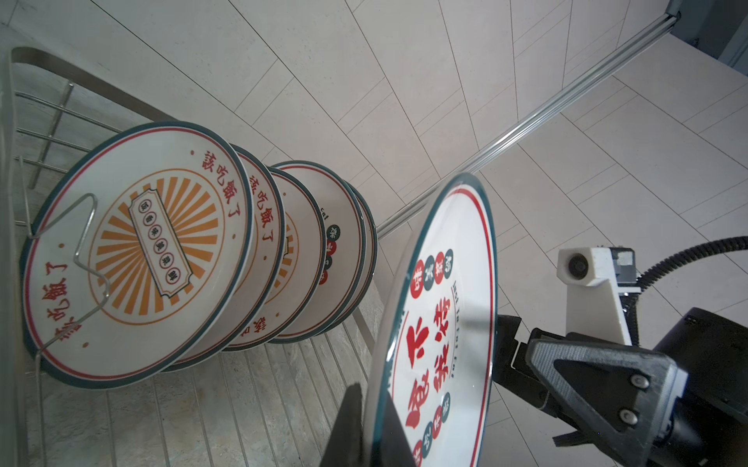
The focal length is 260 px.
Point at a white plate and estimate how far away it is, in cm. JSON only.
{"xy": [294, 284], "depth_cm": 25.6}
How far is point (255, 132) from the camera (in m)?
0.519
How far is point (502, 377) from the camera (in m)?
0.261
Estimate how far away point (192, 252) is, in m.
0.187
